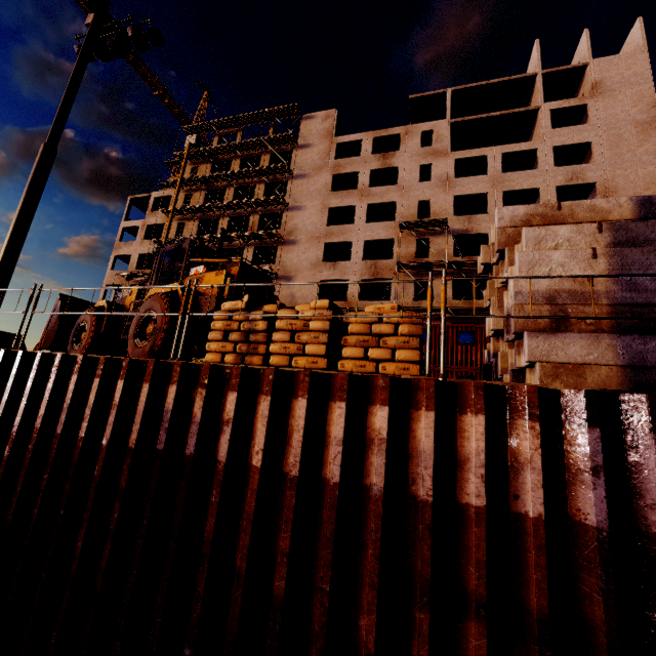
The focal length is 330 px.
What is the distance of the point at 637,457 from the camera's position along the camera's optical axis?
306 cm

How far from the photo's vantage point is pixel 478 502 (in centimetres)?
326

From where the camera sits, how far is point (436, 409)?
142 inches

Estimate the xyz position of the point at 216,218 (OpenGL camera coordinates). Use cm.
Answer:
(-1278, 1254, -3769)

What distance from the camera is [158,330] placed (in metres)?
7.64

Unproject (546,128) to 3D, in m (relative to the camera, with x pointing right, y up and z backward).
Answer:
(19.39, 17.66, -29.06)

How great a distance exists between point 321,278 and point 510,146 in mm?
20843

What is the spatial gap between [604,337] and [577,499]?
1913 mm

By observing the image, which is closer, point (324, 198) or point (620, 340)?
point (620, 340)

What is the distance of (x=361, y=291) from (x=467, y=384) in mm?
31834

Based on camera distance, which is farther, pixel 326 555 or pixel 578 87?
pixel 578 87

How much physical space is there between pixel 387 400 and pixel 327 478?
3.74 feet

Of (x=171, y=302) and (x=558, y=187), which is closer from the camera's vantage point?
(x=171, y=302)

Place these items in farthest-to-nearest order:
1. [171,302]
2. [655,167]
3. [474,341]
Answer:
1. [655,167]
2. [474,341]
3. [171,302]

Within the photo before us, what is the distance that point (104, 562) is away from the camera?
4.29m

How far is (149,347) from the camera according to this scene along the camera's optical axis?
25.2 feet

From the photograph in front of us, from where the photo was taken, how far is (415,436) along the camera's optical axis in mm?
3662

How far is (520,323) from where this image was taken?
4.23 m

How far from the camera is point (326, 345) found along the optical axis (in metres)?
5.22

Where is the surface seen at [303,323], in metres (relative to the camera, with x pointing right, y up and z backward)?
(-0.40, 0.08, -5.46)

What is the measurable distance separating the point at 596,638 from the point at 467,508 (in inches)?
51.1

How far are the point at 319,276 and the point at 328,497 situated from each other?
95.4 feet

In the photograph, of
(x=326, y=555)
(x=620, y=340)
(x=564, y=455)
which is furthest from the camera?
(x=620, y=340)
